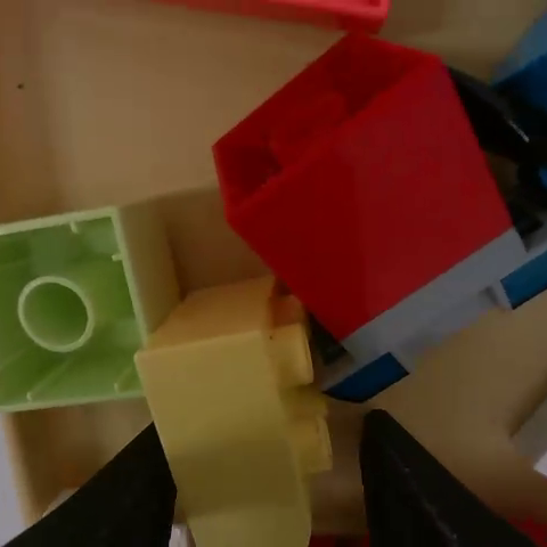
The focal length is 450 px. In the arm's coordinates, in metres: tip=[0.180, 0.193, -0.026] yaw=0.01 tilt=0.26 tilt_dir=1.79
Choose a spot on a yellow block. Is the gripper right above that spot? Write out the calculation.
Yellow block: at (225, 422)
Spot straight below the gripper: (271, 439)
Offset right in the image ≈ -0.006 m
Offset up in the image ≈ 0.018 m
Image right, in the arm's axes = (cos(yaw), sin(yaw)) = (cos(0.01), sin(0.01)) = (1.000, 0.010)
Image up, in the arm's axes = (-sin(yaw), cos(yaw)) = (-0.010, 1.000)
Move = offset right × image right + offset up × image up = -0.006 × (1.000, 0.010) + 0.018 × (-0.010, 1.000) = (-0.006, 0.018) m
Goal = tip + move = (0.180, 0.193) + (-0.006, 0.018) = (0.174, 0.211) m
Length of the move = √((-0.006)² + 0.018²) = 0.019 m
Lined up (within 0.02 m)? 0.019 < 0.02, so yes
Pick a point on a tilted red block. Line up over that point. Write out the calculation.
Tilted red block: at (385, 193)
Spot straight below the gripper: (271, 439)
Offset right in the image ≈ 0.017 m
Offset up in the image ≈ 0.052 m
Image right, in the arm's axes = (cos(yaw), sin(yaw)) = (cos(0.01), sin(0.01)) = (1.000, 0.010)
Image up, in the arm's axes = (-sin(yaw), cos(yaw)) = (-0.010, 1.000)
Move = offset right × image right + offset up × image up = 0.017 × (1.000, 0.010) + 0.052 × (-0.010, 1.000) = (0.016, 0.052) m
Goal = tip + move = (0.180, 0.193) + (0.016, 0.052) = (0.196, 0.245) m
Length of the move = √(0.016² + 0.052²) = 0.054 m
Lined up to begin with (within 0.02 m)? 0.054 ≥ 0.02, so no
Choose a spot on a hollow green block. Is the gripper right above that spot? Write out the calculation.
Hollow green block: at (56, 315)
Spot straight below the gripper: (271, 439)
Offset right in the image ≈ -0.040 m
Offset up in the image ≈ 0.029 m
Image right, in the arm's axes = (cos(yaw), sin(yaw)) = (cos(0.01), sin(0.01)) = (1.000, 0.010)
Image up, in the arm's axes = (-sin(yaw), cos(yaw)) = (-0.010, 1.000)
Move = offset right × image right + offset up × image up = -0.040 × (1.000, 0.010) + 0.029 × (-0.010, 1.000) = (-0.040, 0.029) m
Goal = tip + move = (0.180, 0.193) + (-0.040, 0.029) = (0.140, 0.222) m
Length of the move = √((-0.040)² + 0.029²) = 0.049 m
Lined up (within 0.02 m)? 0.049 ≥ 0.02, so no
